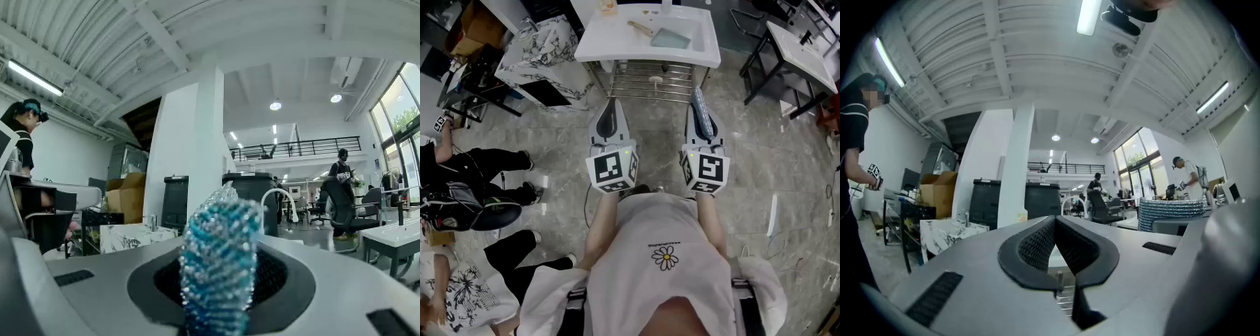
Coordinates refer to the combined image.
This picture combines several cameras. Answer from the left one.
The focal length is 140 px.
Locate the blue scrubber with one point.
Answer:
[218,255]

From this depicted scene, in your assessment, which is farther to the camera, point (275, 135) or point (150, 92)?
point (275, 135)

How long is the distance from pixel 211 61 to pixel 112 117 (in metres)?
2.460

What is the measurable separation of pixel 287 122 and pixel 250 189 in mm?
5697

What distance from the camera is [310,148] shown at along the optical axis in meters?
5.131

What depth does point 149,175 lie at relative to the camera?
1775mm

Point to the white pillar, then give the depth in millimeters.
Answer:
[198, 144], 1220 millimeters

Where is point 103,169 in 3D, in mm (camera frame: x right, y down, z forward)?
(-3198, 65, 3725)

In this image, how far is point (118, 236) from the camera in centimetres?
77.1

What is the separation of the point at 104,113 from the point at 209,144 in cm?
291.3

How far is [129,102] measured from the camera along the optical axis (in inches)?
87.94

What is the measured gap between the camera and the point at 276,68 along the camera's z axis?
13.002 feet

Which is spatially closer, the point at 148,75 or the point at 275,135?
the point at 148,75

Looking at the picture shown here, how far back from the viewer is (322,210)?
2.981 m

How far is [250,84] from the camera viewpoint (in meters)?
4.884

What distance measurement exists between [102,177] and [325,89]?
28.009 ft

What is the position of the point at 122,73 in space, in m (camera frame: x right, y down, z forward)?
(-1.471, -1.506, 1.848)

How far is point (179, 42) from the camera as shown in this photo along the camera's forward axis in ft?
4.579

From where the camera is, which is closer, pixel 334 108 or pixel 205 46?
pixel 205 46
